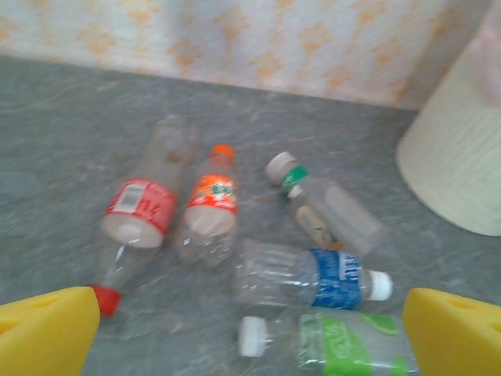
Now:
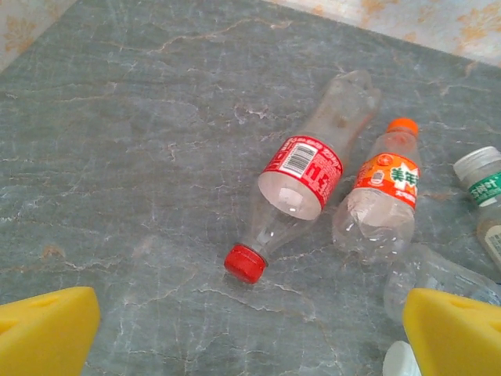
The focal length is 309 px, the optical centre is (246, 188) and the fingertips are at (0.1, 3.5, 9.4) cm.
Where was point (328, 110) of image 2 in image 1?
[154, 152]
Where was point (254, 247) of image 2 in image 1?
[105, 284]
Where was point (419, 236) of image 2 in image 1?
[253, 232]
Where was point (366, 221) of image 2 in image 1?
[198, 232]
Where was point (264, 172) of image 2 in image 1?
[102, 217]
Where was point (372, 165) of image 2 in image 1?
[196, 188]
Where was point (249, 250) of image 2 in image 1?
[100, 287]
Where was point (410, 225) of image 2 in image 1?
[233, 225]
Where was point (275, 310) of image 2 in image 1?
[142, 334]
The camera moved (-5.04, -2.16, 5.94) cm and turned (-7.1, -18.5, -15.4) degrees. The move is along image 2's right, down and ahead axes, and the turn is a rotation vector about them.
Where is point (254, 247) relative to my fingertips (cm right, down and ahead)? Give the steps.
In image 1: (105, 284)
Lens distortion: small
Corrected for the turn = (105, 284) rotated by (7.1, 18.5, 15.4) degrees = (201, 213)
Shift in x = 201 - 254 = -53 px
Pixels from centre = 201 - 246 = -45 px
Depth = (focal length * move right - pixels from centre * move ahead) / shift = (309 * (-5.04) - (-45) * 5.94) / (-53) = (-1557.36 - (-267.3)) / (-53) = -1290.06 / (-53) = 24.3 cm
Right of the camera = (x - centre x) * depth / focal length = (254 - 246) * 24.3 / 309 = 0.6 cm
Down from the camera = (y - centre y) * depth / focal length = (247 - 188) * 24.3 / 309 = 4.6 cm
From the fingertips = (right, down, depth) - fingertips = (0.6, 4.6, 24.3) - (0.1, 3.5, 9.4) = (0.5, 1.1, 14.9) cm
Would closing now pinch that exact spot? no
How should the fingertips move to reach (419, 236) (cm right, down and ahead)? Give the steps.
In image 1: (253, 232)
Lens distortion: small
Corrected for the turn = (253, 232) rotated by (7.1, 18.5, 15.4) degrees = (348, 209)
Shift in x = 348 - 419 = -71 px
Pixels from centre = 348 - 246 = 102 px
Depth = (focal length * move right - pixels from centre * move ahead) / shift = (309 * (-5.04) - 102 * 5.94) / (-71) = (-1557.36 - 605.88) / (-71) = -2163.24 / (-71) = 30.5 cm
Right of the camera: about 17.2 cm
Down from the camera: about 4.7 cm
From the fingertips = (right, down, depth) - fingertips = (17.2, 4.7, 30.5) - (0.1, 3.5, 9.4) = (17.1, 1.2, 21.1) cm
Would closing now pinch that exact spot? no
